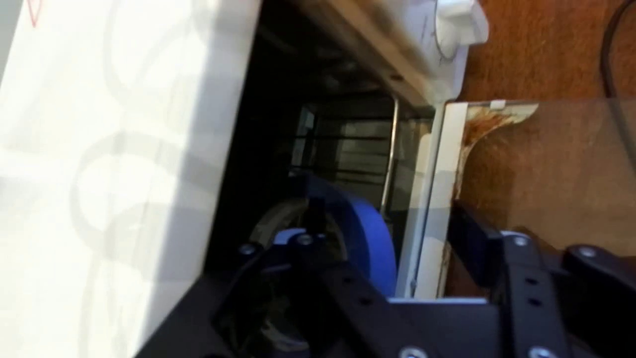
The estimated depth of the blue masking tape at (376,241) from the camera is 0.182 m.
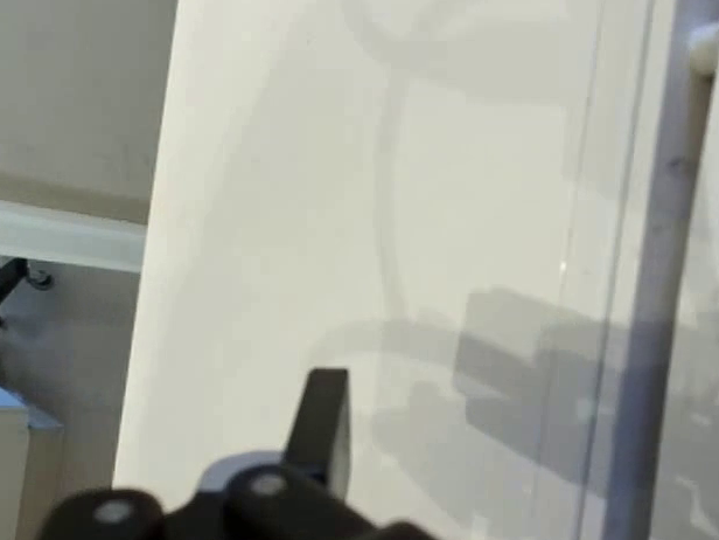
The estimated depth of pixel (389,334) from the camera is 0.213 m.
